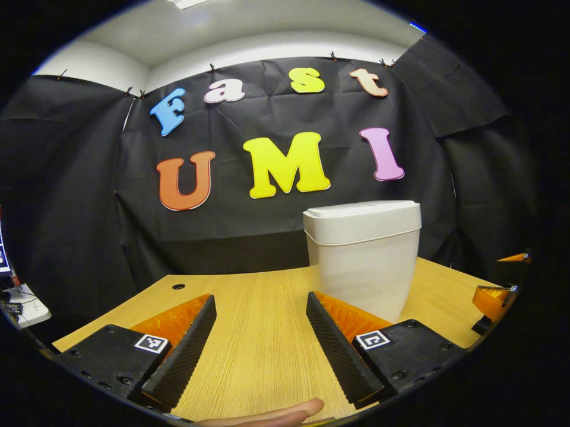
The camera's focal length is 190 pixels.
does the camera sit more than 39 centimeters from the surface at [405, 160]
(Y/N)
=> Y
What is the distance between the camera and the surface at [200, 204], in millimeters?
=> Approx. 721 millimeters
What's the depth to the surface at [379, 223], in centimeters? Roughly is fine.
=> Approx. 24 centimeters
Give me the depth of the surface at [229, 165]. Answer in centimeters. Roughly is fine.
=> Approx. 74 centimeters
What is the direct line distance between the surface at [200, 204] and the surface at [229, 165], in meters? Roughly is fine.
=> Approx. 0.22 meters
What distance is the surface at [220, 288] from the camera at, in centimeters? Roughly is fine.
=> Approx. 54 centimeters
